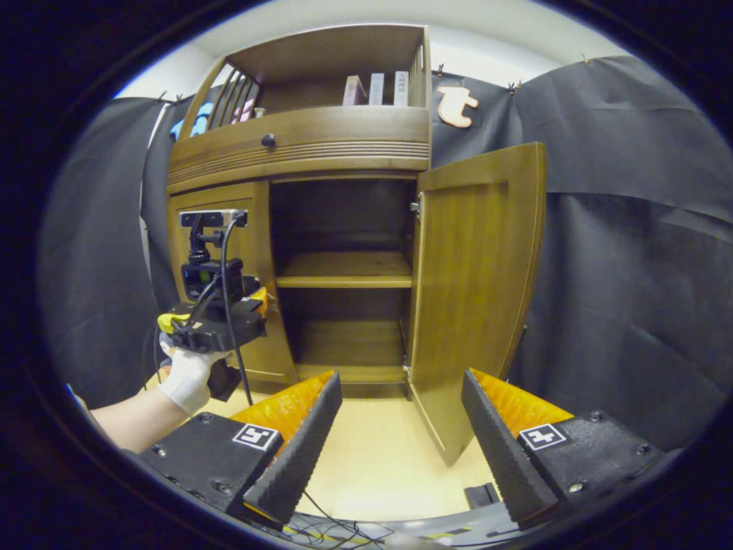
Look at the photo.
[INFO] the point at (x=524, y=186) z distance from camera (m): 0.122
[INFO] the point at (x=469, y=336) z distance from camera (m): 0.237
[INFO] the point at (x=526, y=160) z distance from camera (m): 0.111
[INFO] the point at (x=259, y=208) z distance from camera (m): 0.405
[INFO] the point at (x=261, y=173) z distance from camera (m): 0.378
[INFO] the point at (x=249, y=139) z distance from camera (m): 0.356
